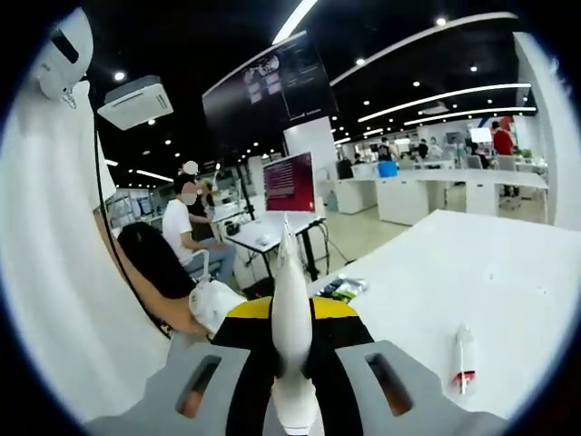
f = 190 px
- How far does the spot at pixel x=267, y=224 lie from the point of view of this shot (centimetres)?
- 75.8 cm
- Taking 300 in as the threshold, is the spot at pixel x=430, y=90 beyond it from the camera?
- No
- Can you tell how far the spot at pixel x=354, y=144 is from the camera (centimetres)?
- 503.4 cm
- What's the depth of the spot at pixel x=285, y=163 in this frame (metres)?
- 0.771 m
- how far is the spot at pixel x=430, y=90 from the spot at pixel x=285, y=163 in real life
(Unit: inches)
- 194.1 in
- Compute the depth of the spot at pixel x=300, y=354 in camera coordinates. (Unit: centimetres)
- 6.4 cm
